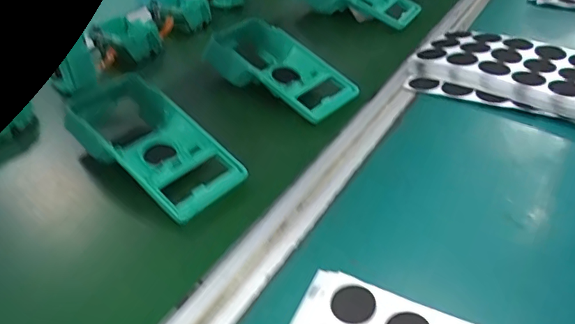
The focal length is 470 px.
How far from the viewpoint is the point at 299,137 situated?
0.495 meters

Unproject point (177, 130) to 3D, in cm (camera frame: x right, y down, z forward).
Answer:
(-10.6, -3.0, 45.5)

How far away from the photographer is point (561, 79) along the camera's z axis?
51.0 centimetres

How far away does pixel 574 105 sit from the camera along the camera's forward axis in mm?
475

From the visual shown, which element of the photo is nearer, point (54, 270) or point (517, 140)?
point (517, 140)

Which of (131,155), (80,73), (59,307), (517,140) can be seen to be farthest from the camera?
(59,307)

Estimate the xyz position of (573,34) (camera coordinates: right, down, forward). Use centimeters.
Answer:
(45.4, -20.2, 75.2)

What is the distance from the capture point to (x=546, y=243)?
0.459 m

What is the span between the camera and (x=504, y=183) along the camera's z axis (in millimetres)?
478

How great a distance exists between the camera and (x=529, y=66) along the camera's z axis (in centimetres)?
53.4

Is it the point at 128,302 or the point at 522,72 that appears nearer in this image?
the point at 522,72

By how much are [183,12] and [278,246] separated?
45.2cm

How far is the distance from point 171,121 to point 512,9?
59.7cm

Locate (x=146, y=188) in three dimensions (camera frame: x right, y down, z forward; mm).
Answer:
(-119, 22, 400)

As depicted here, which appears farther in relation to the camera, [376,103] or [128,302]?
[128,302]

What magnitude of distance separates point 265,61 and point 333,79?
0.350 feet

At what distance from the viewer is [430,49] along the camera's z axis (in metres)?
0.584

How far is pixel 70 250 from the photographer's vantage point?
3.042 feet

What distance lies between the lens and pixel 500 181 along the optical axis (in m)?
0.480

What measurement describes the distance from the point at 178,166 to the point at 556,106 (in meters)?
0.380

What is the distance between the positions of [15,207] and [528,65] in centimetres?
92.0

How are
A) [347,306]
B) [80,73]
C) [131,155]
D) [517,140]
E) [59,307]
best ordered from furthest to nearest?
[59,307] > [80,73] > [517,140] > [131,155] > [347,306]
